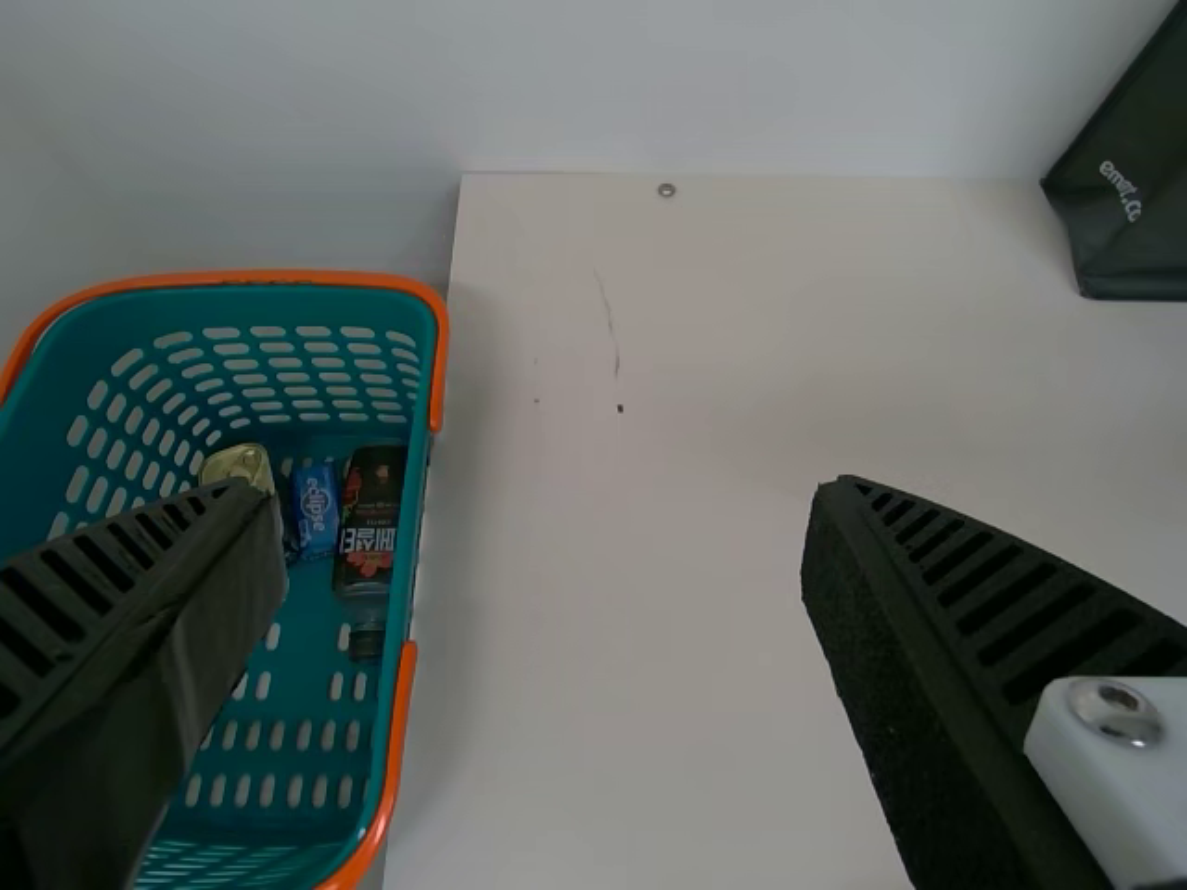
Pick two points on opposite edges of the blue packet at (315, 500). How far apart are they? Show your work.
Physical span ≈ 7.8 cm
Edge pixels: (312, 465), (321, 556)
Apparent span = √((321 − 312)² + (556 − 465)²) = 91 px
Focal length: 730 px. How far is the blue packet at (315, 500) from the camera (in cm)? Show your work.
Depth = focal length × physical span ÷ apparent span = 730 × 7.8 ÷ 91 = 62.6 cm
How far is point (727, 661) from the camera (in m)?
0.426
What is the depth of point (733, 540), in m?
0.460
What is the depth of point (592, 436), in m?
0.491
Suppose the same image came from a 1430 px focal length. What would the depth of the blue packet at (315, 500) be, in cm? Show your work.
Depth = focal length × physical span ÷ apparent span = 1430 × 7.8 ÷ 91 = 122.6 cm
